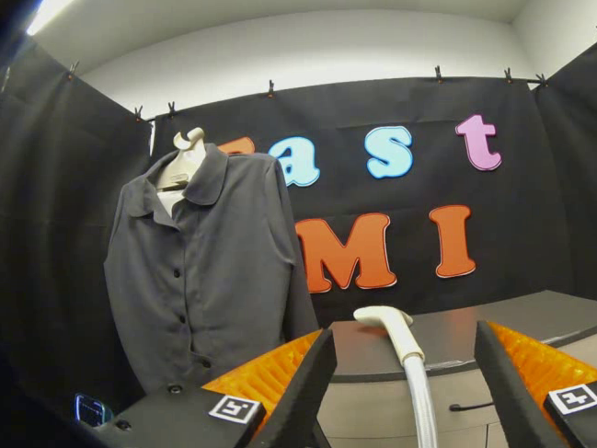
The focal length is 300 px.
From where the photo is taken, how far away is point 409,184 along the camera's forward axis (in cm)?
110.8

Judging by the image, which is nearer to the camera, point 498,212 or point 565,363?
point 565,363

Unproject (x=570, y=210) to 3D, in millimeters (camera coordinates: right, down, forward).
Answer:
(1117, -54, 880)

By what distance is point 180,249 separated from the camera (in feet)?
1.789

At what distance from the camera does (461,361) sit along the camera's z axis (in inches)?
13.57

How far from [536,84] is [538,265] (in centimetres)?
109.8

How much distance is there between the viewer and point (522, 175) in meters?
0.985

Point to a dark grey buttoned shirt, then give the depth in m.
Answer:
(201, 270), 0.522 m

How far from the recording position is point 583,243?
2.660ft

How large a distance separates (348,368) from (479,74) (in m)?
1.818

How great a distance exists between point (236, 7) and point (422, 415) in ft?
8.314

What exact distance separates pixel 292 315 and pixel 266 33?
2.046 m

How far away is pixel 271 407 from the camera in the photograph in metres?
0.084

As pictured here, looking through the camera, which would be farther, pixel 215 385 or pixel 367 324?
pixel 367 324

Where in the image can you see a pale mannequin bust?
(184, 158)

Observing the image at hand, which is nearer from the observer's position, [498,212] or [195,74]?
[498,212]

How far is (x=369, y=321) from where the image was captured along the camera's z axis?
1.836 ft

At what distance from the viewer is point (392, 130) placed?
3.822 feet

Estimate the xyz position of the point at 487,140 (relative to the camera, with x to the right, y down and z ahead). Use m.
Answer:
(0.785, -0.418, 1.051)

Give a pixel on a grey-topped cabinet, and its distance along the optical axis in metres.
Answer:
(541, 316), 0.402 metres
